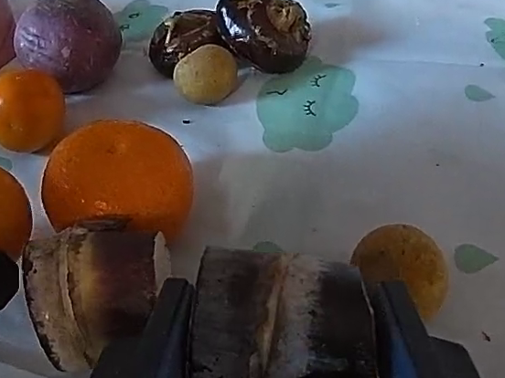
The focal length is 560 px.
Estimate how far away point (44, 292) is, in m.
0.122
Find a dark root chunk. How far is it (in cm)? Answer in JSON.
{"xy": [281, 336], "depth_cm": 9.7}
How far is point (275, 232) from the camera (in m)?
0.177
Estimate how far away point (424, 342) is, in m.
0.093
